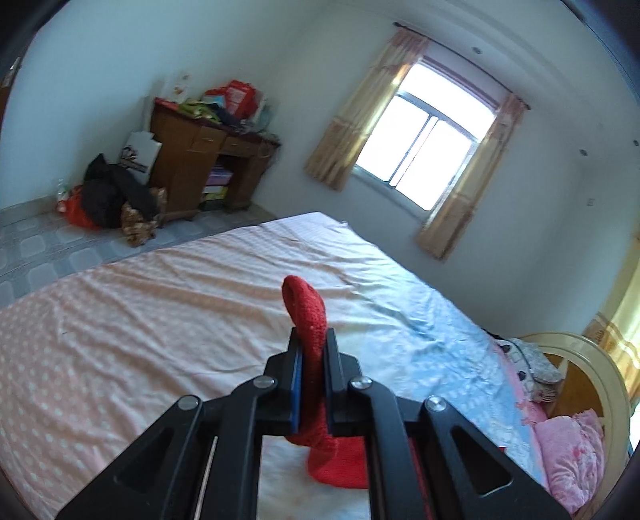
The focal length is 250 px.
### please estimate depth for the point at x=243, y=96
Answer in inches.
61.4 in

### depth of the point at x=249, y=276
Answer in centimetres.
47.8 cm

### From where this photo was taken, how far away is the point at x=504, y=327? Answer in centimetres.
174.5 cm

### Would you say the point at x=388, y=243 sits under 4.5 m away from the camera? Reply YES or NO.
YES

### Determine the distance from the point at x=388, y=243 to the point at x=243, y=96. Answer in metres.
1.793 m

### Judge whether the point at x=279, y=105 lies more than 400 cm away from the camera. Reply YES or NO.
NO

